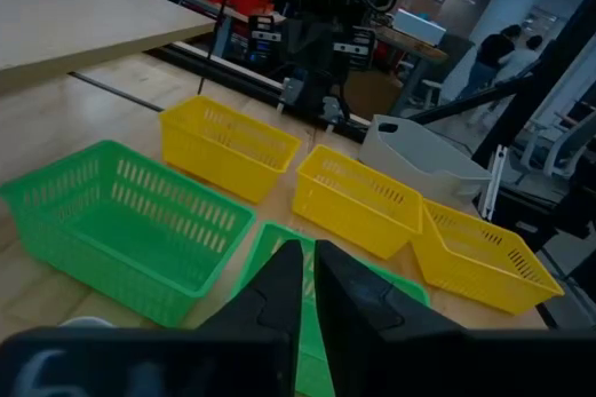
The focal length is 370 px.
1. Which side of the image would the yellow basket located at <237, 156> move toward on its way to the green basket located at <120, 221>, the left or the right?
left
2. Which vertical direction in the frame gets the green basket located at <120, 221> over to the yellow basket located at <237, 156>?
up
